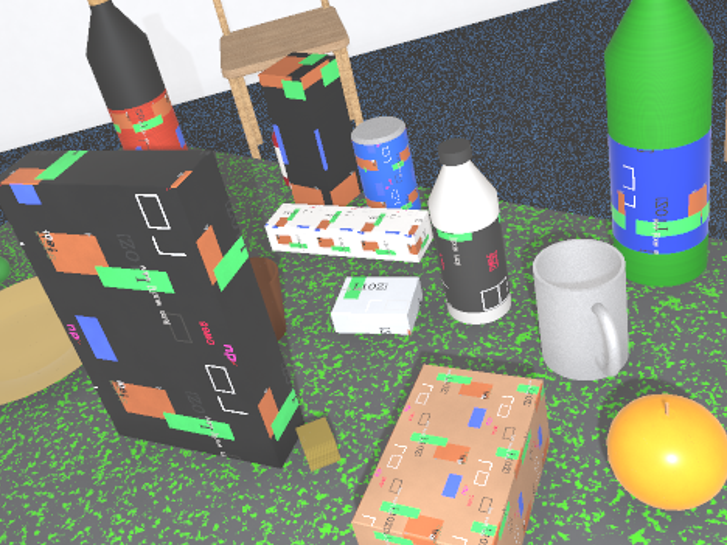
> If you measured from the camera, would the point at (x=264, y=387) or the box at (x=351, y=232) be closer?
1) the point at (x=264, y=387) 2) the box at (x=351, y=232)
1
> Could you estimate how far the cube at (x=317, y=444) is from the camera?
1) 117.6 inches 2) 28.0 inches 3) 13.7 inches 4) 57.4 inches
2
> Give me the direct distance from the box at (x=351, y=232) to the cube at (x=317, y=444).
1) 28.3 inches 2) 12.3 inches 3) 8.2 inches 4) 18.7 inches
2
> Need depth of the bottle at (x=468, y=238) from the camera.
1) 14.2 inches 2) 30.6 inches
2
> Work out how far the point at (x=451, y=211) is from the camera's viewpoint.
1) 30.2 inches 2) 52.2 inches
1
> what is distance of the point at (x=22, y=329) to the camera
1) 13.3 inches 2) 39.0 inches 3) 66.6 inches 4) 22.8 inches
2
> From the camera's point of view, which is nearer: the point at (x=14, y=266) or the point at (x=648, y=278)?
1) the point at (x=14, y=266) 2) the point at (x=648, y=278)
2
